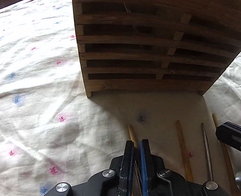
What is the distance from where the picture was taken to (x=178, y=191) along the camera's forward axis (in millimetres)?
58

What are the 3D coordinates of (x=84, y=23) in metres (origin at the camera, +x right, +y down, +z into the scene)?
(-0.023, -0.046, 0.084)

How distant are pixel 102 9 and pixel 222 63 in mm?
120

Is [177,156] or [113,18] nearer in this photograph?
[113,18]

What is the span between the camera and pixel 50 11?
24.1cm

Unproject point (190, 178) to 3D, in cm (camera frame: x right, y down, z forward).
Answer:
(6.2, 7.3, 11.2)

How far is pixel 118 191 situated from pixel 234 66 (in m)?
0.27

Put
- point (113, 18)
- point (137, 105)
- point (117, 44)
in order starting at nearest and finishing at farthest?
point (113, 18)
point (117, 44)
point (137, 105)

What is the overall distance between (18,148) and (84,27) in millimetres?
117

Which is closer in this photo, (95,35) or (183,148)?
(95,35)

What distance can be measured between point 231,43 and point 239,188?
150 mm

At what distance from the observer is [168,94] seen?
6.30 inches

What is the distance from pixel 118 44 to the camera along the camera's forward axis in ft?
0.34

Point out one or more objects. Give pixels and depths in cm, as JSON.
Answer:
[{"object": "slatted wooden utensil holder", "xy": [154, 42], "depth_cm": 10.0}, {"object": "tablecloth", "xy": [19, 97], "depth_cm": 14.0}]

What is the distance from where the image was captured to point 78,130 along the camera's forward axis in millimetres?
129

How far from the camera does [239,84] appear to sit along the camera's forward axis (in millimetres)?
188

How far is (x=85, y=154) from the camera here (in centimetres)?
11.8

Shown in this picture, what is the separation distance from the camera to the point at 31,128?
0.406ft
